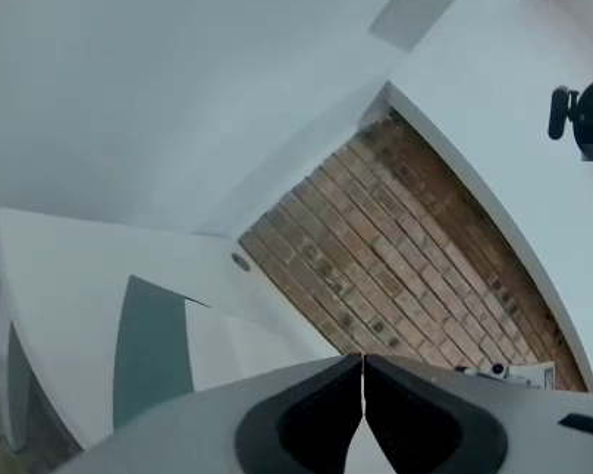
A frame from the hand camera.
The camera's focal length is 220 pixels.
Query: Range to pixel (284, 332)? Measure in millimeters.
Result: approx. 504 mm
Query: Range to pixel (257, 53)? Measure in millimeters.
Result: approx. 422 mm
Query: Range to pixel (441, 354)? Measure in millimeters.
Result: approx. 588 mm
